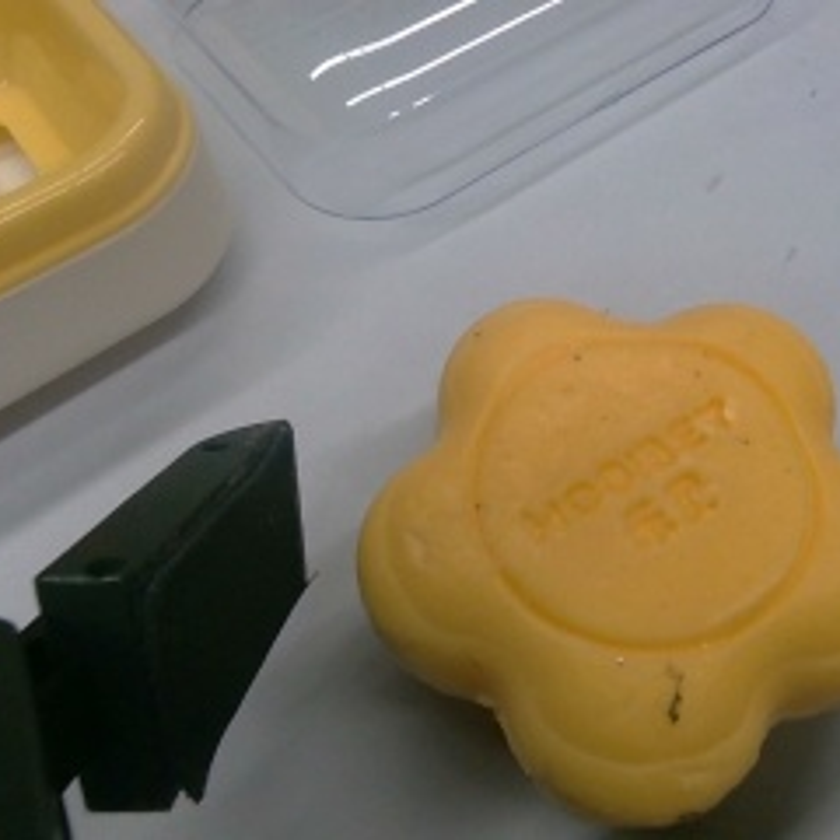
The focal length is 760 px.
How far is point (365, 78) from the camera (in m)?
0.17
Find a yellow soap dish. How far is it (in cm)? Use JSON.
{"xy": [8, 218], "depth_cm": 10.3}
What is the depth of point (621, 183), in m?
0.15
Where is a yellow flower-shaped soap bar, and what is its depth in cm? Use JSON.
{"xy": [645, 579], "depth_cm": 7.8}
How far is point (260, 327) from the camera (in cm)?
13.8
